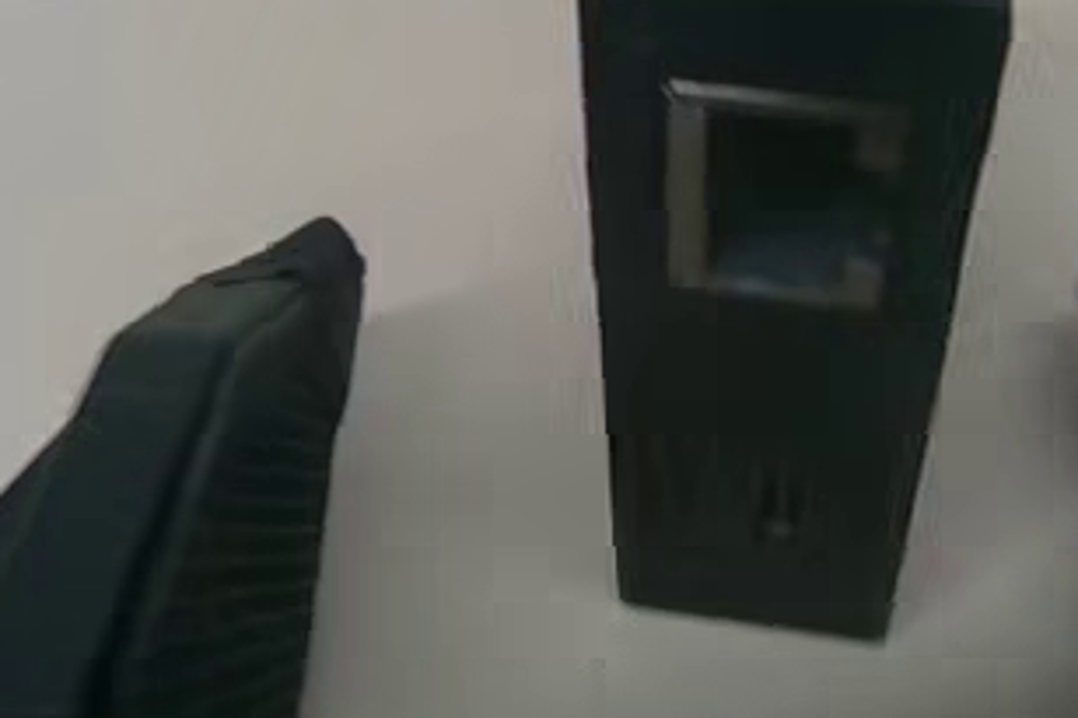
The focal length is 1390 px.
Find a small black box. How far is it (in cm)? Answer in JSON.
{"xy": [799, 50], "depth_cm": 6.7}
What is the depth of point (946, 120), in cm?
6.7
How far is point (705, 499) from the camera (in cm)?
8.8
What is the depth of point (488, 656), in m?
0.096
